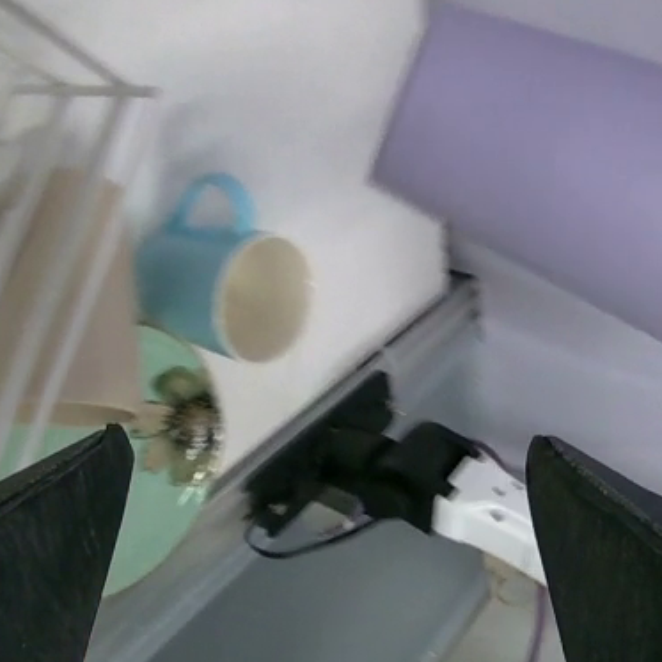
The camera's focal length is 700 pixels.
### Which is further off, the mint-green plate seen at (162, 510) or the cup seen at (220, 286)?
mint-green plate

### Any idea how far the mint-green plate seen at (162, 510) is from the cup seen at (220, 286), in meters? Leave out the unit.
0.209

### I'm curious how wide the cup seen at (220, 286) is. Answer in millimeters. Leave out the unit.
115

